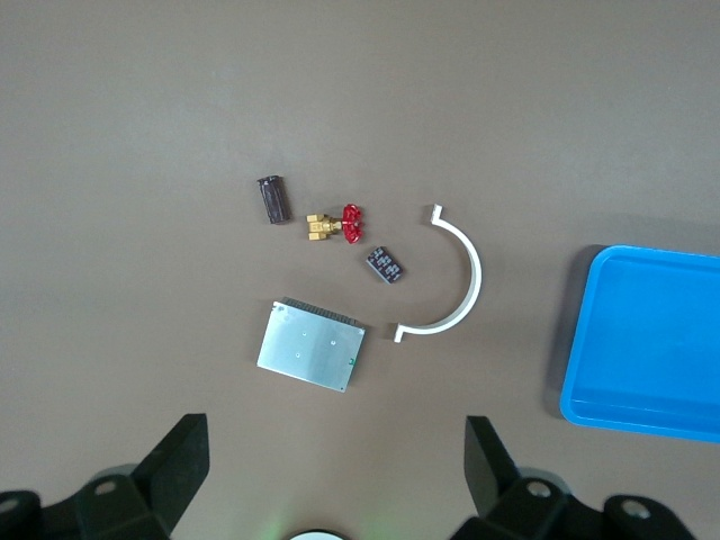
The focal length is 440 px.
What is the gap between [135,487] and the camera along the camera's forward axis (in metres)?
0.106

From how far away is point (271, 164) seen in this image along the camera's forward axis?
59.6 cm

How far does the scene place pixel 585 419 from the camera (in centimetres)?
62.3

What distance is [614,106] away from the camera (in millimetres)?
571

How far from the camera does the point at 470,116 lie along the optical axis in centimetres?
57.8

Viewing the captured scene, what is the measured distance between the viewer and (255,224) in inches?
24.08

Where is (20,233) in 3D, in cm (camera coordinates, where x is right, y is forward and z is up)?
(-49.3, 62.1, 6.0)

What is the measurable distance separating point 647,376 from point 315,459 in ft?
1.683

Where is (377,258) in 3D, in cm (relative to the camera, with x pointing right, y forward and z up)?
(1.9, 59.1, 2.2)

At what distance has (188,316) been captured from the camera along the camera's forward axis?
639 mm

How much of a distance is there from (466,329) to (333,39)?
43.4 centimetres

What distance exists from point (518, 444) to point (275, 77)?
63.7 cm

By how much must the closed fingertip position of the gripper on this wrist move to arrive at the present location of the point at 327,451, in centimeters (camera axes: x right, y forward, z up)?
(-4.5, 50.9, -21.2)

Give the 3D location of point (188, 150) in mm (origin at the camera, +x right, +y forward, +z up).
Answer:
(-240, 595, 171)

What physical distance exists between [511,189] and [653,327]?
0.291 meters

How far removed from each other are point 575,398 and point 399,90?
1.671ft

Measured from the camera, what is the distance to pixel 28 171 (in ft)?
1.984

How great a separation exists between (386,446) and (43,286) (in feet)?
1.849

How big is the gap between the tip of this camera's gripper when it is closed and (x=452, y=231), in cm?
45.7

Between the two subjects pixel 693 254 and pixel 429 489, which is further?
pixel 429 489

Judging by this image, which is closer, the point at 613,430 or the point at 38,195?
the point at 38,195

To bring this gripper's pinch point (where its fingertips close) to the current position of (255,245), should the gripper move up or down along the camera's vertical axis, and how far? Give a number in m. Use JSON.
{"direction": "up", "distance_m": 0.103}

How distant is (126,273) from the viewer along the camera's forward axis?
2.064ft

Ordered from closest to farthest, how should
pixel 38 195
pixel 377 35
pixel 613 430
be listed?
pixel 377 35
pixel 38 195
pixel 613 430

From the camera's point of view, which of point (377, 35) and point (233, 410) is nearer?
point (377, 35)

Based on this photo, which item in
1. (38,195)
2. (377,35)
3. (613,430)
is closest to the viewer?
(377,35)

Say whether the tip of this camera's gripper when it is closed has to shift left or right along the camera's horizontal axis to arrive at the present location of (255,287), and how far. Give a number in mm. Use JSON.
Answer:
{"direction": "left", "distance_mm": 145}
